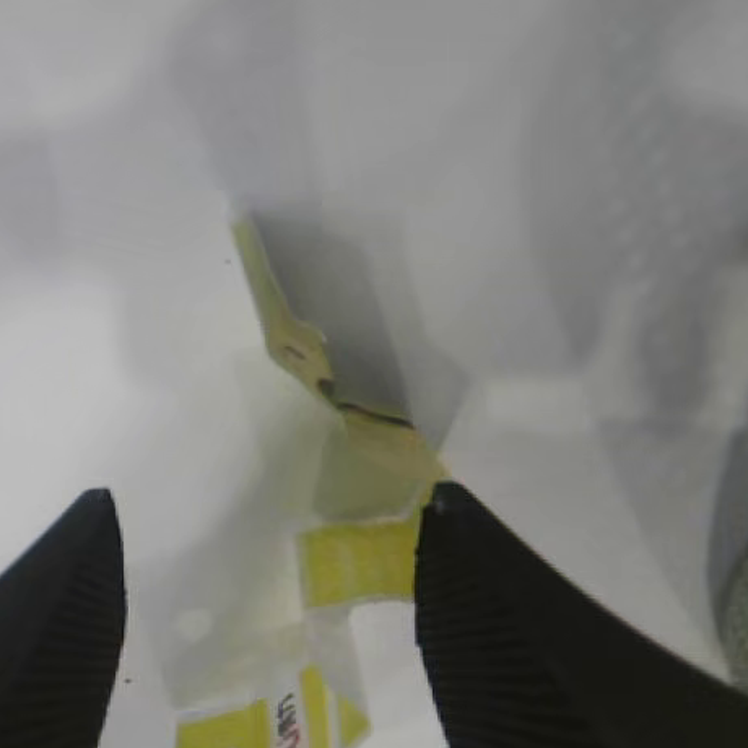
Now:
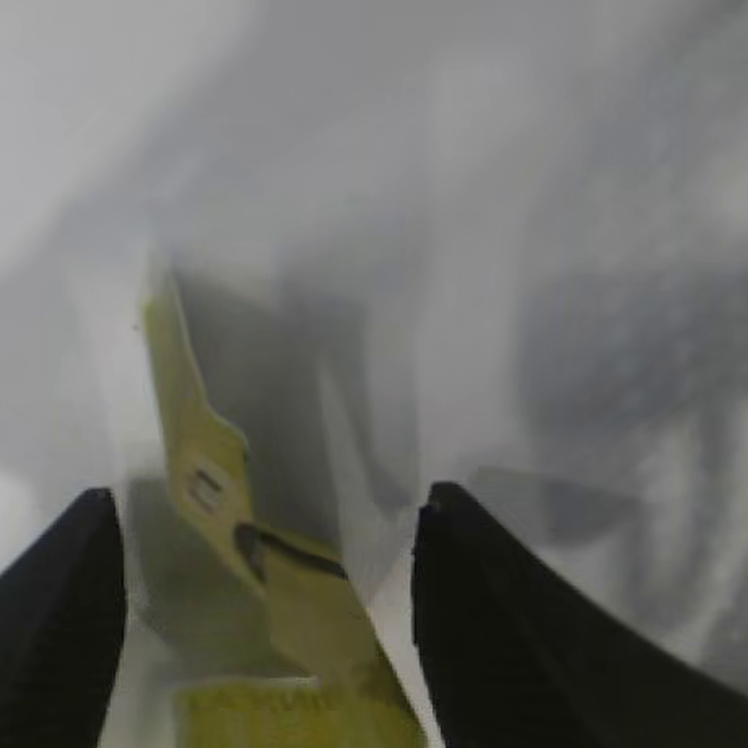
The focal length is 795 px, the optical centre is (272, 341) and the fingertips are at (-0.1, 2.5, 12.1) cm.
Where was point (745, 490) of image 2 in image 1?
[745, 321]
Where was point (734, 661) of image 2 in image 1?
out of view
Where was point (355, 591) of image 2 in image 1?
[422, 439]
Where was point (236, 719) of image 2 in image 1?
[343, 542]
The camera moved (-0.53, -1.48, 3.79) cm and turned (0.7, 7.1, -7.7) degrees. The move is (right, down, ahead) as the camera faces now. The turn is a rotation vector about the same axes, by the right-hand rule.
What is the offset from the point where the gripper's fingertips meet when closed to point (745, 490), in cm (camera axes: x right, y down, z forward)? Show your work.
Match in image 1: (745, 321)
Lens distortion: small
Corrected for the turn = (745, 321) rotated by (-0.7, -7.1, 7.7) degrees = (618, 385)
Disparity in x = 618 - 745 = -127 px
Pixels from centre = 618 - 272 = 346 px
Depth = (focal length * move right - pixels from centre * move ahead) / disparity = (795 * (-0.53) - 346 * 3.79) / (-127) = (-421.35 - 1311.34) / (-127) = -1732.69 / (-127) = 13.6 cm
Right of the camera = (x - centre x) * depth / focal length = (745 - 272) * 13.6 / 795 = 8.1 cm
Down from the camera = (y - centre y) * depth / focal length = (490 - 341) * 13.6 / 795 = 2.5 cm
Offset = (right, down, depth) - fingertips = (8.1, 2.5, 13.6) - (-0.1, 2.5, 12.1) = (8.2, 0.0, 1.5) cm
Between the fingers? no
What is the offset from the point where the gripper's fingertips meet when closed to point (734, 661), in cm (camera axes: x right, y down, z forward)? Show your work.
Match in image 1: out of view, so can't triangulate
Estimated depth ~ 13.7 cm
Right of the camera = (x - centre x) * depth / focal length = (734 - 272) * 13.7 / 795 = 8.0 cm
Down from the camera = (y - centre y) * depth / focal length = (661 - 341) * 13.7 / 795 = 5.5 cm
Offset = (right, down, depth) - fingertips = (8.0, 5.5, 13.7) - (-0.1, 2.5, 12.1) = (8.1, 3.0, 1.6) cm
Between the fingers? no
